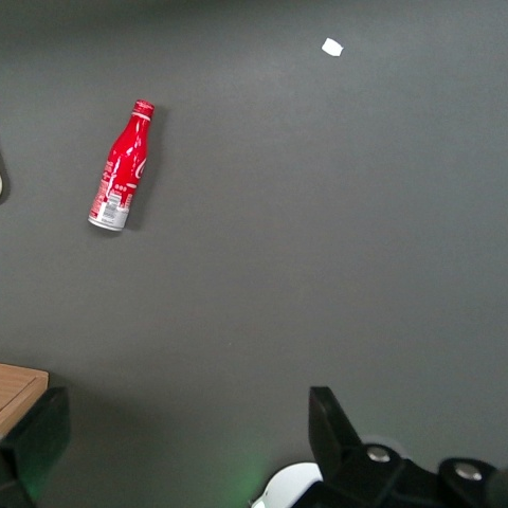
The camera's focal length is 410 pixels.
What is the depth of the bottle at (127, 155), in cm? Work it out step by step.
True size ≈ 19.1 cm
Endpoints: (104, 228), (146, 100)
Apparent size = sqrt((146 - 104)^2 + (228 - 100)^2) = 135 px
Depth = focal length * true size / apparent size = 410 * 19.1 / 135 = 58.0 cm
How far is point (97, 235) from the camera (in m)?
0.64
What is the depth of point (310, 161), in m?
0.62
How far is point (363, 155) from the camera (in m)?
0.62
